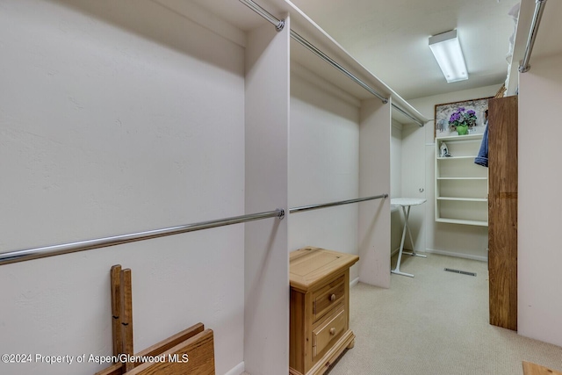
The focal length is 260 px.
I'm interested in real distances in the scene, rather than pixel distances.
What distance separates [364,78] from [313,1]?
0.80 m

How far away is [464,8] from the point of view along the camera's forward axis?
200cm

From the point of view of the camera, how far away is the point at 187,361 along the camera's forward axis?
1.16 metres

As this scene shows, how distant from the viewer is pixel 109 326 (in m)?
1.05

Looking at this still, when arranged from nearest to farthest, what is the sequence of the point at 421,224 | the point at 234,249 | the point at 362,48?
1. the point at 234,249
2. the point at 362,48
3. the point at 421,224

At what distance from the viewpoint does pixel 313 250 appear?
83.8 inches

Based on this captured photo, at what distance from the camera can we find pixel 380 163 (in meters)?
2.92

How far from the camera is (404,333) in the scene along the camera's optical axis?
6.74 ft

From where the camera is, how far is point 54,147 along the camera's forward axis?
36.2 inches

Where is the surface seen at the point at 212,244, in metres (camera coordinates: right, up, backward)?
(-0.39, -0.32, -1.45)

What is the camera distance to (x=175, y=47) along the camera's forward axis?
128 centimetres

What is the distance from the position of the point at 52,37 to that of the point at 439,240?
4.94 meters

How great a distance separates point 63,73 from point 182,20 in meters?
0.63

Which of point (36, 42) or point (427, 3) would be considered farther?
point (427, 3)

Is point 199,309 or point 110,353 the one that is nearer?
point 110,353

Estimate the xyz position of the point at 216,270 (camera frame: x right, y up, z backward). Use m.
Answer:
(-0.37, -0.47, -1.47)

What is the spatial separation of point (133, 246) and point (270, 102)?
1.01 meters

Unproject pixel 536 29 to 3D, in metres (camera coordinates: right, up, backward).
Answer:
(1.41, 0.88, -1.43)

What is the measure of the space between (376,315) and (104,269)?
219cm

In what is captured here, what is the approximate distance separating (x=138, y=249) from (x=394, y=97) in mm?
2939

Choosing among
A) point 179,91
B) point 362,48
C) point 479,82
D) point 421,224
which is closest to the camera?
point 179,91

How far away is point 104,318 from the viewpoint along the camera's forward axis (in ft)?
3.40
